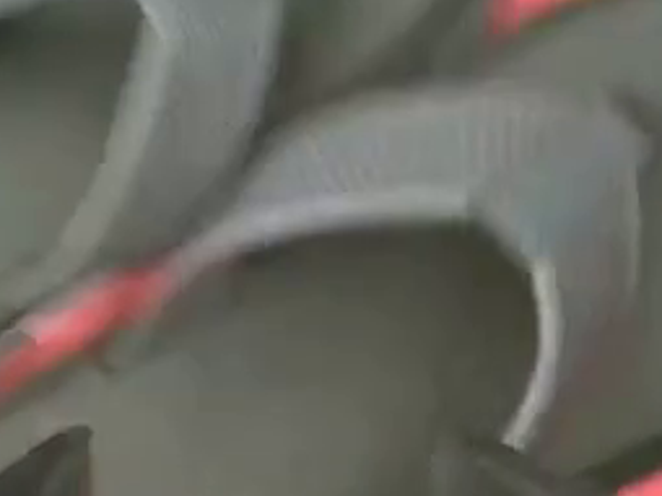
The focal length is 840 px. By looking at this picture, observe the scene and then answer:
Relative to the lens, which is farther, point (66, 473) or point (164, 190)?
point (164, 190)

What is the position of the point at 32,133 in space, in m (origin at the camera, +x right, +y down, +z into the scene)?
(-0.088, -0.034, 0.241)

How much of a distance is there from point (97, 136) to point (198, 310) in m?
0.059

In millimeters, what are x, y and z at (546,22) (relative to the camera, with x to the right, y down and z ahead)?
(53, -57, 230)

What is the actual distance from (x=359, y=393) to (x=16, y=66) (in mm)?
138

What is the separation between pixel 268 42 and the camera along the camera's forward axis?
21.9cm

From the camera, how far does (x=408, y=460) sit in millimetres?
219

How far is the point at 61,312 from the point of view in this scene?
0.236m

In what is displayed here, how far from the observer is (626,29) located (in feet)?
0.756

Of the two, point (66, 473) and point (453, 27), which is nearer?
point (66, 473)

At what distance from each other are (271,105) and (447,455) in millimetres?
139

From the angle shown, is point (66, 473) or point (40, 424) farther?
point (40, 424)

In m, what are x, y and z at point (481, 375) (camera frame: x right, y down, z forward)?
(0.037, 0.032, 0.217)

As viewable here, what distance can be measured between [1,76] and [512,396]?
17.0 centimetres

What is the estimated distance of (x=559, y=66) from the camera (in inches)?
9.19

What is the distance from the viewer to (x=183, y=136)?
205mm

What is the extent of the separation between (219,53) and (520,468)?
0.463 ft

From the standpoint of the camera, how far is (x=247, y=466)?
0.735ft

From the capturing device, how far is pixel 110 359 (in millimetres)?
232

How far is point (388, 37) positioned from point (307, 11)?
0.023 metres

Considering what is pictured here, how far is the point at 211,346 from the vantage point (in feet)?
0.753
